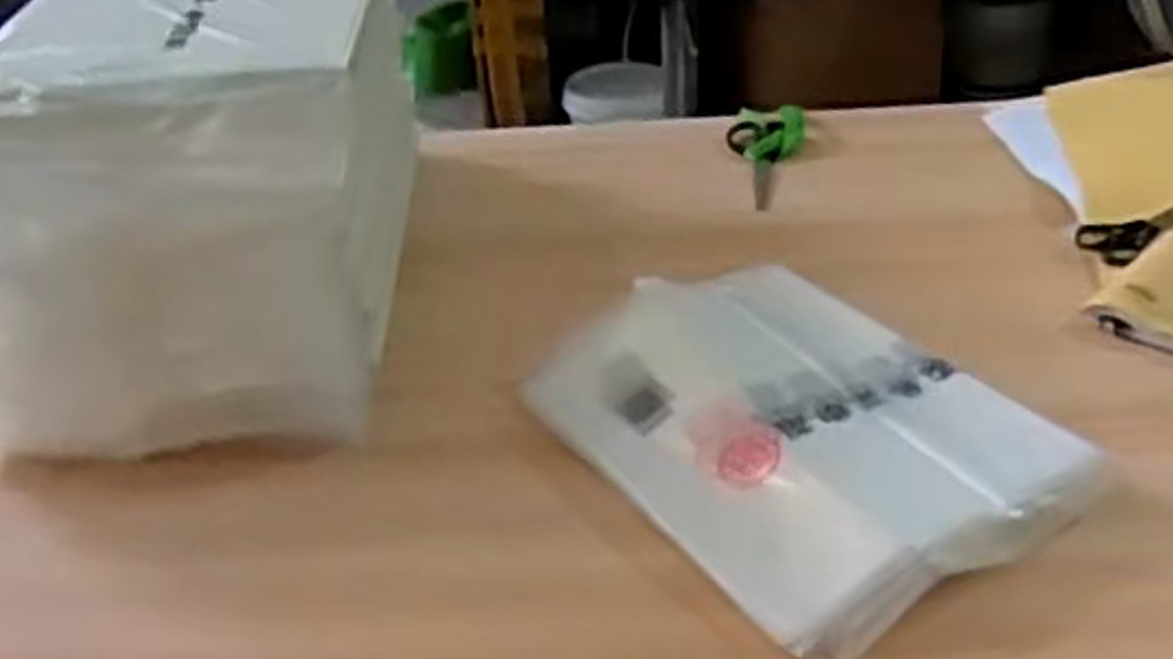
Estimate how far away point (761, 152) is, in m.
1.209
